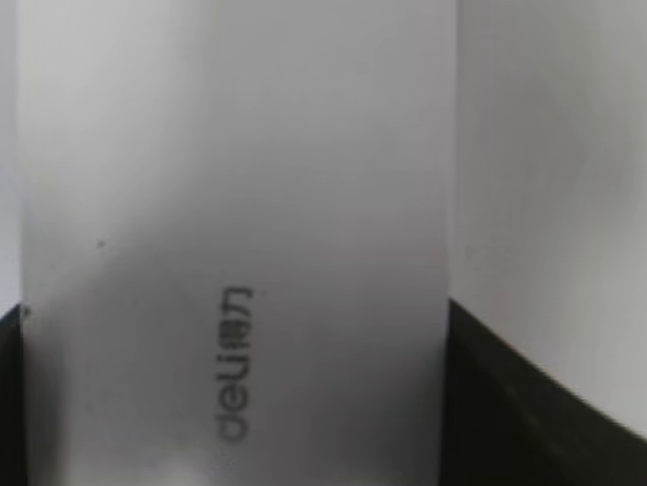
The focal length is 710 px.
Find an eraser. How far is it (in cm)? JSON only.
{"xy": [235, 165], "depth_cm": 9.5}
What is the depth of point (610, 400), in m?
0.166
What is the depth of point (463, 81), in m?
0.160
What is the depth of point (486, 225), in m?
0.163
